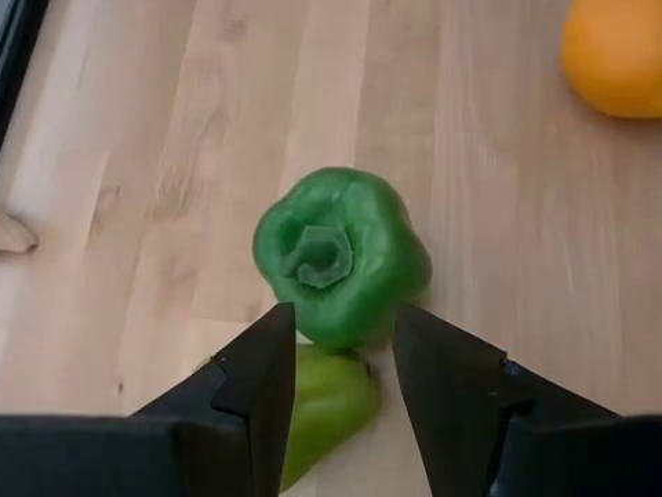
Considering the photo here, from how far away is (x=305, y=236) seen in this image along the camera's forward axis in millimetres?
192

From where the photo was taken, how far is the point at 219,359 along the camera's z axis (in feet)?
0.24

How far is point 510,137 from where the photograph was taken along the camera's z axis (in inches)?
10.26

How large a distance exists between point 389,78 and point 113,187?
208 mm

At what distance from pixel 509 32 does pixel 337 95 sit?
111 mm

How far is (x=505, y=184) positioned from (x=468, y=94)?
62 millimetres

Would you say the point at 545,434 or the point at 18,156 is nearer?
the point at 545,434

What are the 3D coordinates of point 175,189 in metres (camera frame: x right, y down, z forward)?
(-0.107, -0.040, 0.303)

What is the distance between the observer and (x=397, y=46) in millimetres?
294

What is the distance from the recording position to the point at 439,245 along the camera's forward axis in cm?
25.3

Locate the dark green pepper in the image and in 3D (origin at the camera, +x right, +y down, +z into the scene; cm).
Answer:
(339,256), at (0.3, 0.3, 18.5)

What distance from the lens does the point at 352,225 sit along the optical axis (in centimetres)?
18.7

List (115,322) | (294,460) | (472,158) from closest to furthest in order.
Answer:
(294,460) < (472,158) < (115,322)

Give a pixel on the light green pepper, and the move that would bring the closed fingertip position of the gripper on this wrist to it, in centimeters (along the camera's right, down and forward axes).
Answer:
(328,401), offset (-0.5, 5.0, 9.5)

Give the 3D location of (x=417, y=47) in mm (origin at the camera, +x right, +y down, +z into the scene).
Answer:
(55, -129, 291)

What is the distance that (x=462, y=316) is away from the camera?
0.24m

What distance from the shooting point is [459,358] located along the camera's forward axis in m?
0.08

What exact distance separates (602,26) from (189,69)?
0.857 feet

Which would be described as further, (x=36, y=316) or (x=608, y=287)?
(x=36, y=316)
